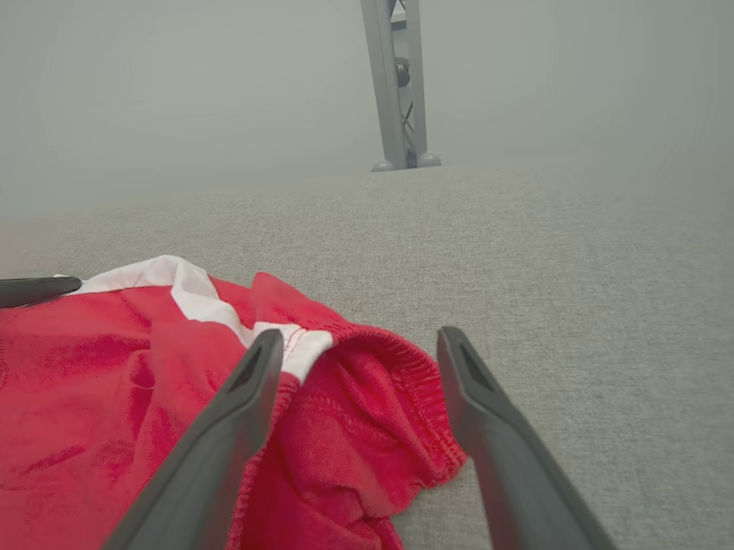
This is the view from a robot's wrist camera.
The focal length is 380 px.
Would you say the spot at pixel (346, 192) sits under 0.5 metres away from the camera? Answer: yes
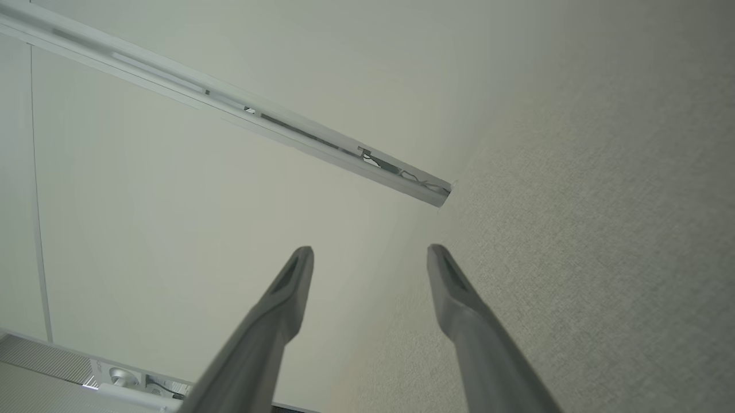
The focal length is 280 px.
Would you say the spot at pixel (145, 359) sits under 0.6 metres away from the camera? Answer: no
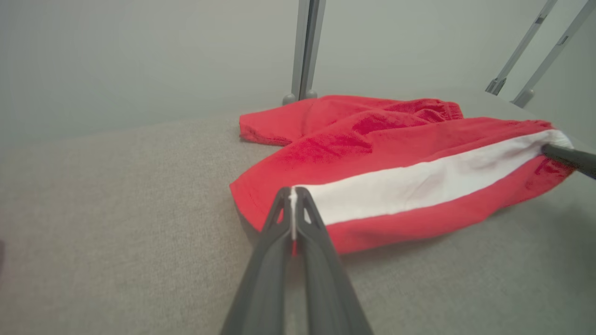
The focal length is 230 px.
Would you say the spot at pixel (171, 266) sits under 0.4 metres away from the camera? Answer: yes
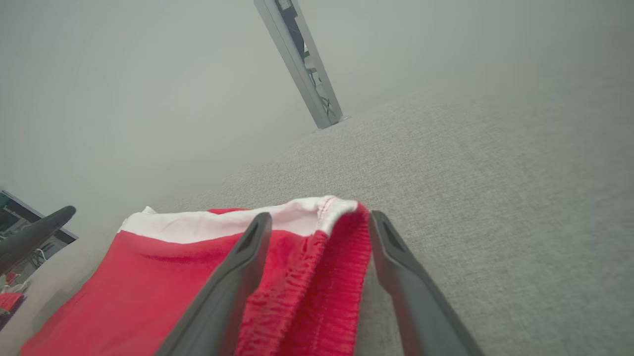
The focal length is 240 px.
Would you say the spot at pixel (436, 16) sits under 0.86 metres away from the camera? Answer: yes
